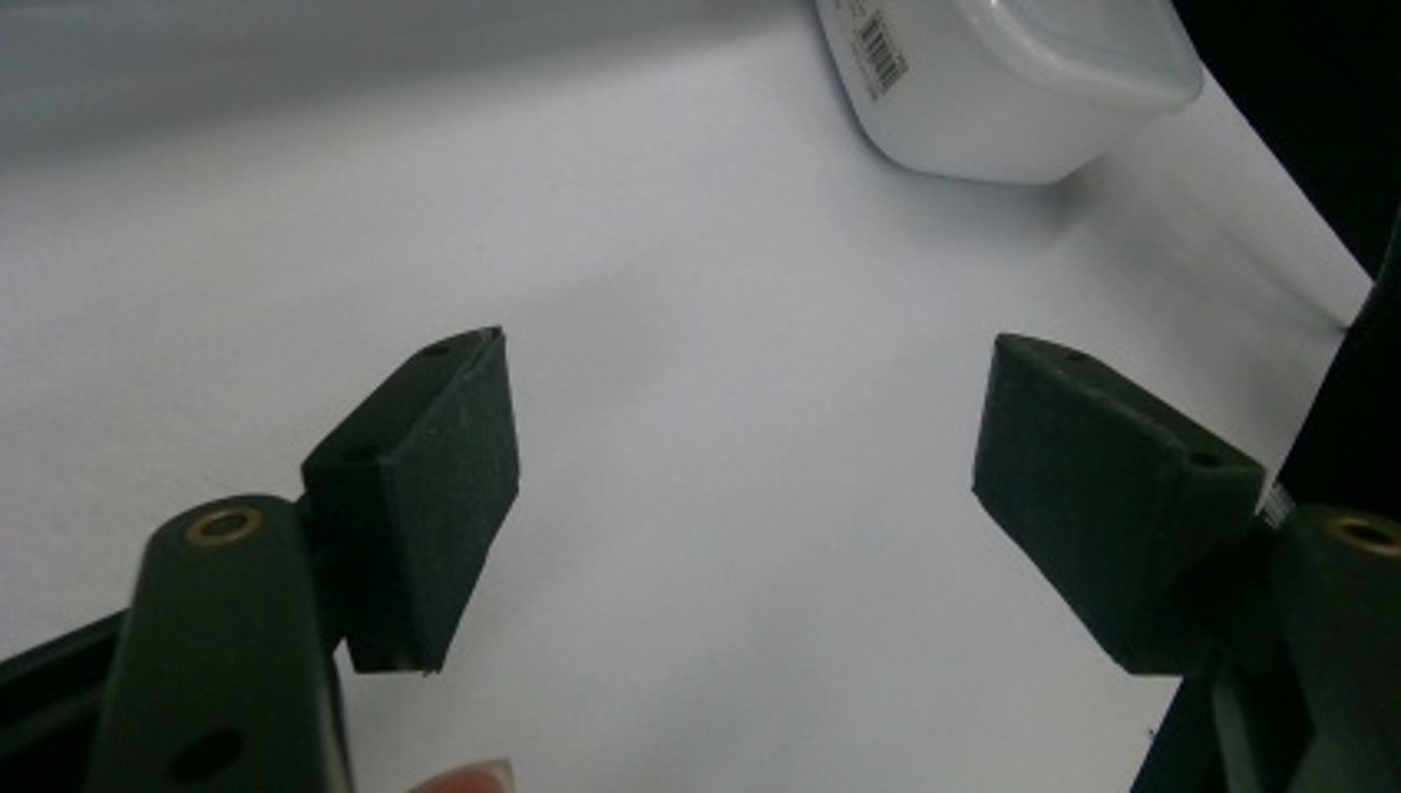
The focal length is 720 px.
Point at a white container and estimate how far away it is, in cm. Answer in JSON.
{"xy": [999, 87], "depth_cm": 22.2}
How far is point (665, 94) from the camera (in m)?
0.23
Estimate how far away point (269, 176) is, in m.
0.16
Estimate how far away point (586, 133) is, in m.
0.20
